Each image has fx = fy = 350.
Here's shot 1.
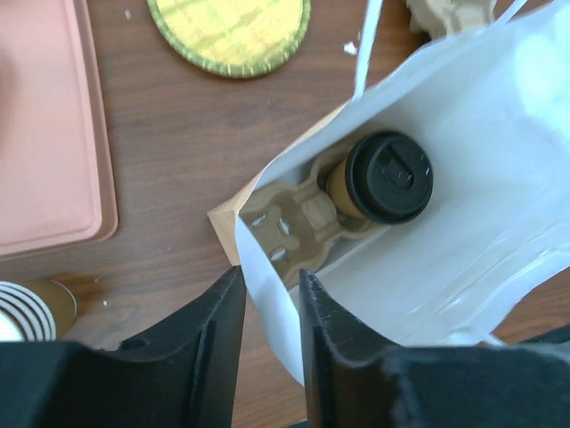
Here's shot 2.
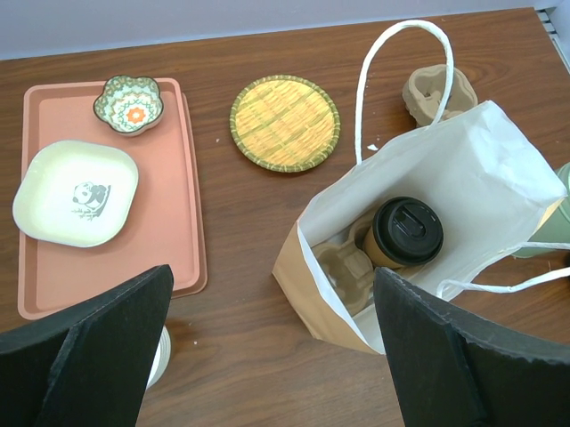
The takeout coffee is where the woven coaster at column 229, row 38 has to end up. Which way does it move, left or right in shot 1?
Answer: Right.
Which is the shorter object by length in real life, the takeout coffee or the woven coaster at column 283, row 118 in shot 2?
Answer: The takeout coffee.
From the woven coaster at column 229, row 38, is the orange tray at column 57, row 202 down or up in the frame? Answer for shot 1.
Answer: Down.
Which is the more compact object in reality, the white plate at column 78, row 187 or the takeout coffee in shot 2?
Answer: The takeout coffee.
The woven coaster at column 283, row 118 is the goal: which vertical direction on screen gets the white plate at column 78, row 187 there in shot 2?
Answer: Up.
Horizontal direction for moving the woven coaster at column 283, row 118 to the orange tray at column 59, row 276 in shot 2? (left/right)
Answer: Left.
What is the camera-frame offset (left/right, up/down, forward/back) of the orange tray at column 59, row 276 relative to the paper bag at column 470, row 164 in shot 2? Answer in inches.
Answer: 19.4 inches to the left; 5.2 inches down; 4.2 inches forward.
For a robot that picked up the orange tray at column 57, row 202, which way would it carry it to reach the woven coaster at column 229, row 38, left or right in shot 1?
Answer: Right.
